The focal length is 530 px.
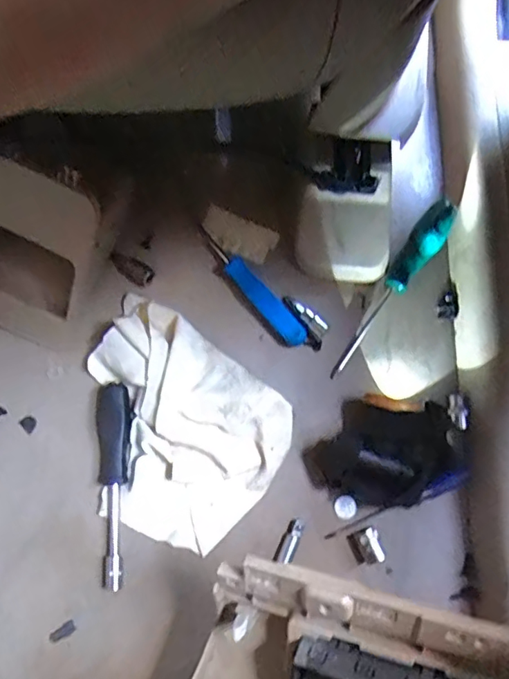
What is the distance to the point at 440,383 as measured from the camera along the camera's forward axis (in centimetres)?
46.4

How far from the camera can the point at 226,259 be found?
1.643 feet

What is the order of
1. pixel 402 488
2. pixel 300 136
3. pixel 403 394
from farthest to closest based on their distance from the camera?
1. pixel 300 136
2. pixel 403 394
3. pixel 402 488

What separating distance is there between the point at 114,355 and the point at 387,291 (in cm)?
25.2

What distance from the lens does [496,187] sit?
0.47 meters

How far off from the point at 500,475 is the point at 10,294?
0.43m

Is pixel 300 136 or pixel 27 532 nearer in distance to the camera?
pixel 27 532

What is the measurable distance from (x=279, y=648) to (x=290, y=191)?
0.48 metres

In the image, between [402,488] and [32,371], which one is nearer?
[402,488]

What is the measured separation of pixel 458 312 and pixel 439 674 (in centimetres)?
29.6

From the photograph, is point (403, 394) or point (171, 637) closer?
point (171, 637)

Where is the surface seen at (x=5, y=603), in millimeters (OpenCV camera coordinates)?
(-200, 212, 422)

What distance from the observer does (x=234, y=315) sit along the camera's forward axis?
0.49 meters

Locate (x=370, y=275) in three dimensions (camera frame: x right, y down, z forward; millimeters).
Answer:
(105, -58, 478)

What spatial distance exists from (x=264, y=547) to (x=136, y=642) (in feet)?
0.40

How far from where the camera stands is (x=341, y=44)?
11.90 inches

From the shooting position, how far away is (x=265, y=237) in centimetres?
49.2

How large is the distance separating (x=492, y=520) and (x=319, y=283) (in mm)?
246

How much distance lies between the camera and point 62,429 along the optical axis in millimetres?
464

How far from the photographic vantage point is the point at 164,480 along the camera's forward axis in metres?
0.44

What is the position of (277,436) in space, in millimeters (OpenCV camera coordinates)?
(19, 80, 431)

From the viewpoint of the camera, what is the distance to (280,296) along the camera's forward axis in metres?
0.49

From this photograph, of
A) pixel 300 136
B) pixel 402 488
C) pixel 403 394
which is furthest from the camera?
pixel 300 136
